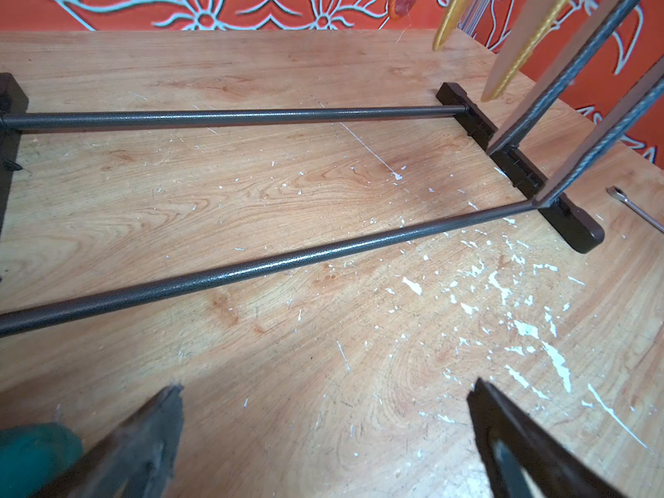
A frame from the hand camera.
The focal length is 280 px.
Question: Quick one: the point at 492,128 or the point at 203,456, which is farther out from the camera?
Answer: Out of the point at 203,456 and the point at 492,128, the one further from the camera is the point at 492,128.

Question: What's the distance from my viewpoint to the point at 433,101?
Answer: Along the camera's viewing axis, the point at 433,101 is 47.2 centimetres out.

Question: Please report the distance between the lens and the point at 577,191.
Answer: The distance from the camera to the point at 577,191 is 42.4 centimetres.

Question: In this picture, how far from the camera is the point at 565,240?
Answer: Seen from the camera, the point at 565,240 lies at a depth of 35.7 centimetres.

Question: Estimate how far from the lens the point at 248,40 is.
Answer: Measured from the camera, the point at 248,40 is 43.3 centimetres away.

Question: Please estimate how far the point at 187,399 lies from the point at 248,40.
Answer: A straight line from the point at 187,399 to the point at 248,40 would be 48.1 centimetres long.

